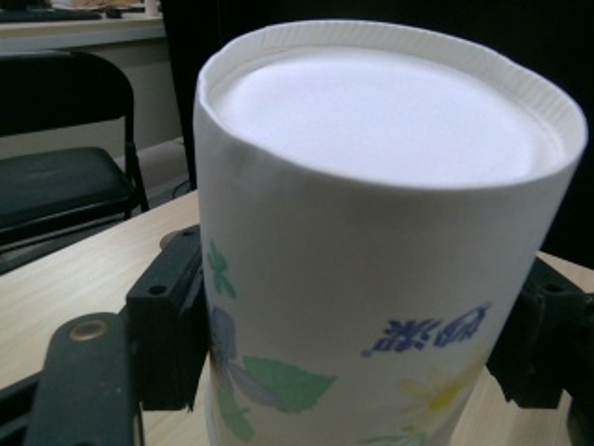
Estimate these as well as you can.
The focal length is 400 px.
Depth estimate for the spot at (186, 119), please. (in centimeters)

135.5 centimeters

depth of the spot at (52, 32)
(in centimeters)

116.8 centimeters

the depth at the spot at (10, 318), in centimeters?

34.2 centimeters

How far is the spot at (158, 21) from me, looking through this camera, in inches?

53.9 inches

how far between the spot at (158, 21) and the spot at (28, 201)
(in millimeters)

787 millimeters

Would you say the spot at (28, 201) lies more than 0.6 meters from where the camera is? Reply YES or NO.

YES

